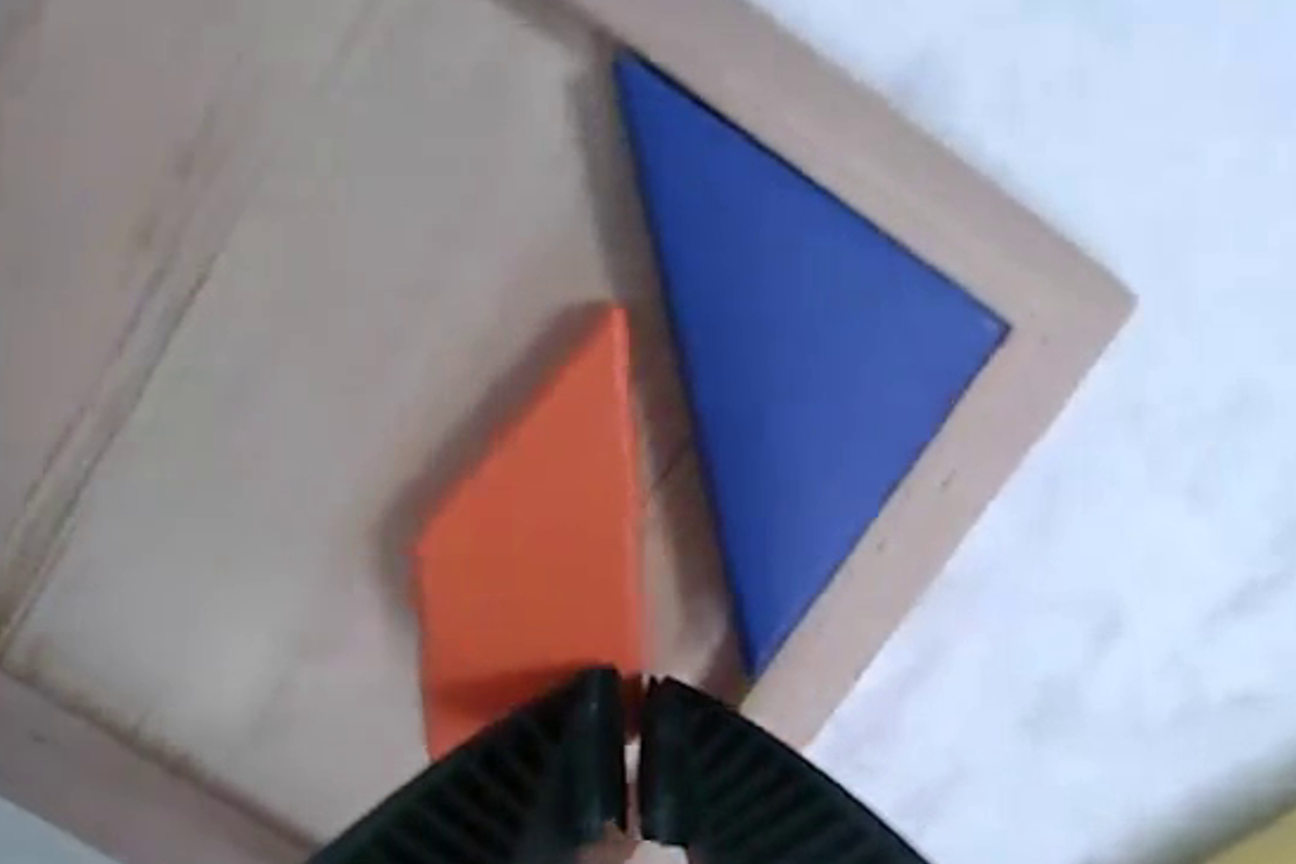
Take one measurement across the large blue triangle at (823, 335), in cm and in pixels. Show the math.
Actual size ≈ 3.3 cm
Edges: (679, 368), (978, 301)
Size in pixels = √((978 − 679)² + (368 − 301)²) = 306 px
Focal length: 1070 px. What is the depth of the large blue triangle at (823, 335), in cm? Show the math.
Depth = focal length × actual size / size in pixels = 1070 × 3.3 / 306 = 11.5 cm
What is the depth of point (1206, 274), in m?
0.117
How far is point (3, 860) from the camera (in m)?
0.136
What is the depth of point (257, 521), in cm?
12.4
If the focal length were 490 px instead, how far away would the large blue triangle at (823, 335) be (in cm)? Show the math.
Depth = focal length × actual size / size in pixels = 490 × 3.3 / 306 = 5.3 cm
